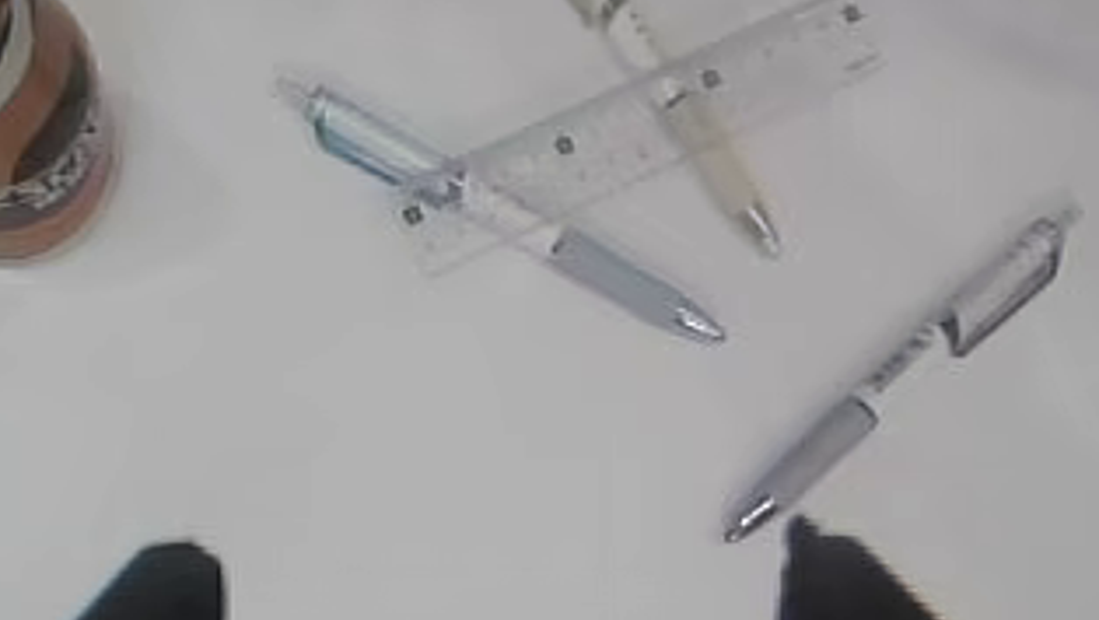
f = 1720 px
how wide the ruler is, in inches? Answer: The ruler: about 1.1 in.
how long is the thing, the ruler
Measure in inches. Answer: I'd guess 6.2 in.
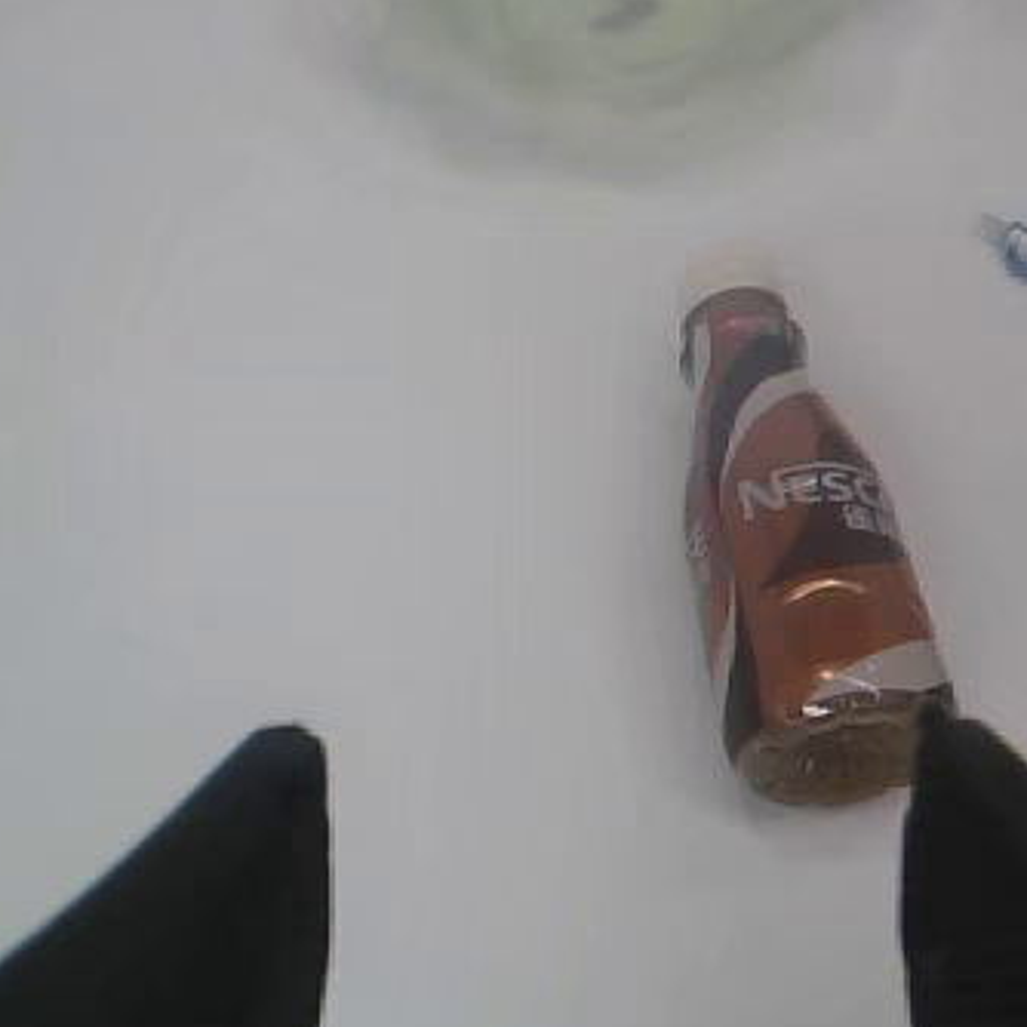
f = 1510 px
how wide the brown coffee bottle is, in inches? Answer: The brown coffee bottle: about 2.1 in.
